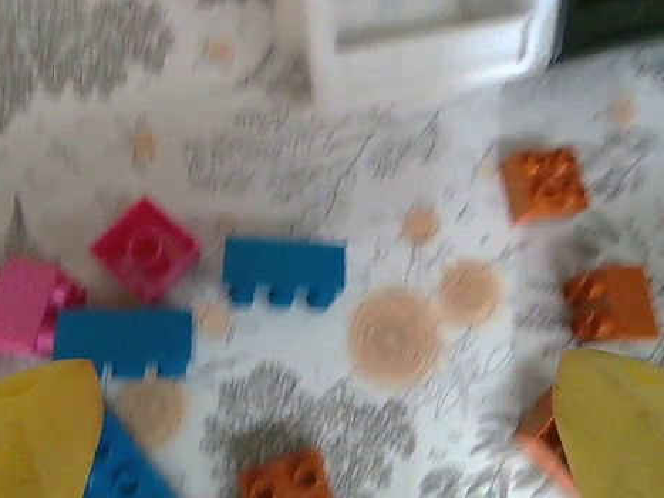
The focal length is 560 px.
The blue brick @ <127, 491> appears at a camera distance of 8 in.
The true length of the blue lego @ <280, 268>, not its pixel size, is 2 in.
